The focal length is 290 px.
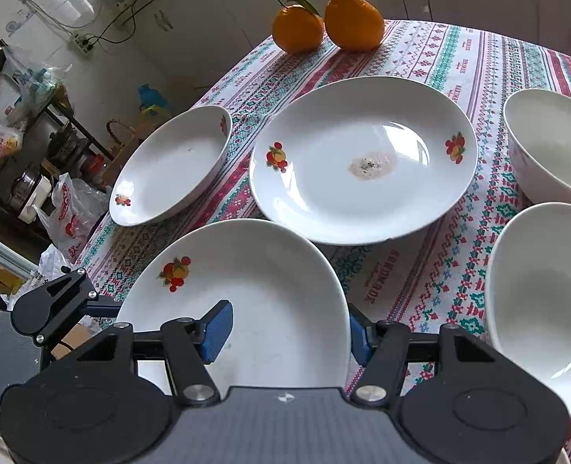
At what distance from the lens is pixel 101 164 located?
1.291 m

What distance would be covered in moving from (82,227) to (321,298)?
1.264 meters

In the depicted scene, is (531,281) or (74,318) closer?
(531,281)

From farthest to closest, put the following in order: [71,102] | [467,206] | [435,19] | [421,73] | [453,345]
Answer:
[71,102], [435,19], [421,73], [467,206], [453,345]

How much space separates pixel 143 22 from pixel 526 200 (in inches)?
73.62

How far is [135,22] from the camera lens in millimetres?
1211

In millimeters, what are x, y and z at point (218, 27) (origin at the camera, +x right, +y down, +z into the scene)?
(-320, -988, 1124)

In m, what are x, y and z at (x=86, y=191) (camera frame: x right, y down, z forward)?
(-0.844, -0.178, 1.022)

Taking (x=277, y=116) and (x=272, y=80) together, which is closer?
(x=277, y=116)

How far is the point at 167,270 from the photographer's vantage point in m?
0.192

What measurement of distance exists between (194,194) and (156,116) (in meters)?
1.175

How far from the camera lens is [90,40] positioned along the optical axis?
44.68 inches

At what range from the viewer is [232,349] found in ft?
0.521

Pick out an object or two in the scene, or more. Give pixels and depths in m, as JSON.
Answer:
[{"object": "tablecloth", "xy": [413, 51], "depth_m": 0.303}]

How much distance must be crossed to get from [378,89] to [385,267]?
169 millimetres

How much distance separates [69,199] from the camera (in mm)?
964

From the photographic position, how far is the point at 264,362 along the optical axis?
0.471 ft

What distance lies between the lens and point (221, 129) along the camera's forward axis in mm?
321
